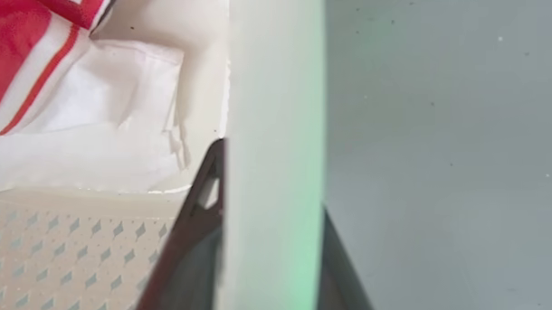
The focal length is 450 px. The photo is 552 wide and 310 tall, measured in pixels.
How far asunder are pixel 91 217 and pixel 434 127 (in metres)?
0.189

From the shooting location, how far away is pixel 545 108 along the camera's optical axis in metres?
0.235

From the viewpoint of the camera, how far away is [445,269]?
276 mm

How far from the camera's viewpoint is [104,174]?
240 millimetres

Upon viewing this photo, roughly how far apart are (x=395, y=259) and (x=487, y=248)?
0.051 meters

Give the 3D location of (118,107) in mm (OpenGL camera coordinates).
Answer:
(-78, 24, -216)

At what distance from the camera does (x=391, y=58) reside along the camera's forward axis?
0.764ft

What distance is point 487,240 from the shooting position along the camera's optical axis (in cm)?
26.6

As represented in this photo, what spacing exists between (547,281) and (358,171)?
5.01 inches

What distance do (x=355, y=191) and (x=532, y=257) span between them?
4.20 inches

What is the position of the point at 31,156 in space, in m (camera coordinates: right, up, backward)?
(-0.132, -0.001, -0.233)

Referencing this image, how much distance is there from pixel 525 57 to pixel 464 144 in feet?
0.171

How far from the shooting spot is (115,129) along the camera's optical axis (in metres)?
0.226

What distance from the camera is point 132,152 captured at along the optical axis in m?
0.233

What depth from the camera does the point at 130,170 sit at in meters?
0.238

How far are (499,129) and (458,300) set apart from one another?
110 millimetres

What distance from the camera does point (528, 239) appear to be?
26.3cm

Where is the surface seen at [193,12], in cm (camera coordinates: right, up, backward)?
(-3.9, 6.7, -20.2)
